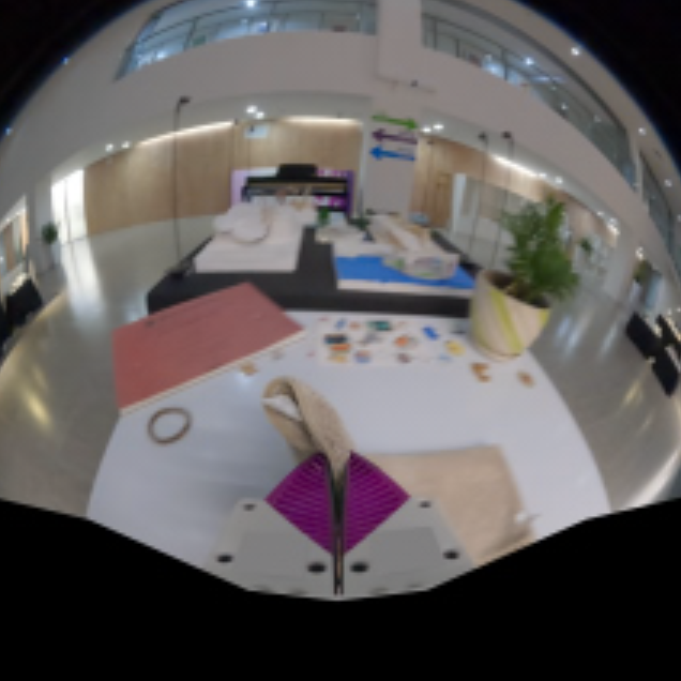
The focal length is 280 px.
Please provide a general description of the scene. The photograph shows a spacious, bright indoor hall with wood-panelled walls and a glass-railed upper level. In the foreground, a gripper holds a piece of beige fabric above a white table bearing various items. Behind it stands a dark table with further objects on it.
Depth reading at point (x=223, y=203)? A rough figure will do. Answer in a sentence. As far as I can tell, point (x=223, y=203) is 482 cm from the camera.
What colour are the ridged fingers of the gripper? Purple
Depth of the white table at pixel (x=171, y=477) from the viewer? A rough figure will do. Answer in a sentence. The camera is separated from the white table at pixel (x=171, y=477) by 28 cm.
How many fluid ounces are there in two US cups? 16 fluid ounces
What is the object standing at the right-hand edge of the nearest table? It is a leafy green plant in a pot.
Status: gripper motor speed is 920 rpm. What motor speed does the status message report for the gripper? The reported gripper motor speed is 920 rpm.
